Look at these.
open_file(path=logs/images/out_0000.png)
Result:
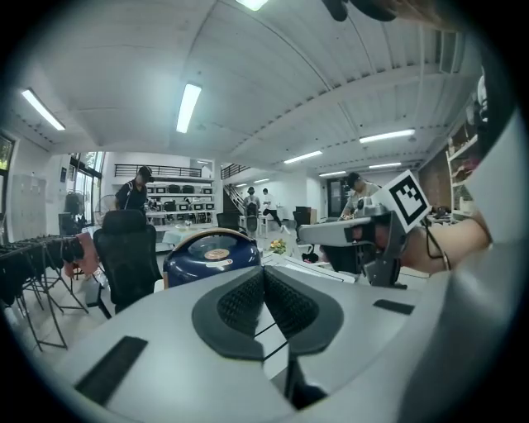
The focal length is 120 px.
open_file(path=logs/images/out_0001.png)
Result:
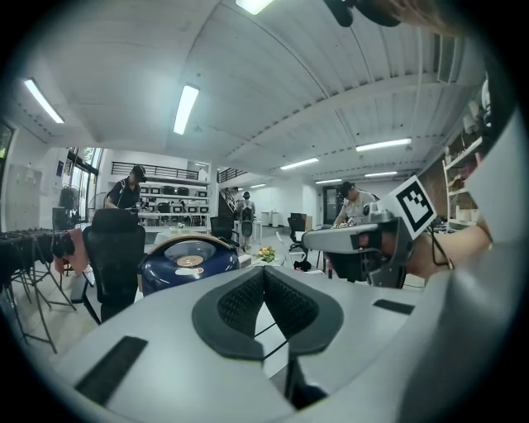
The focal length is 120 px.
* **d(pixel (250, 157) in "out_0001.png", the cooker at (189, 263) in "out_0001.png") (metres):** 4.08
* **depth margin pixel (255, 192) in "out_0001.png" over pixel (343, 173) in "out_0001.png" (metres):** 1.74
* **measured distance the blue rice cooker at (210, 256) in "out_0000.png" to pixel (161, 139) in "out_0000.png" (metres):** 3.59
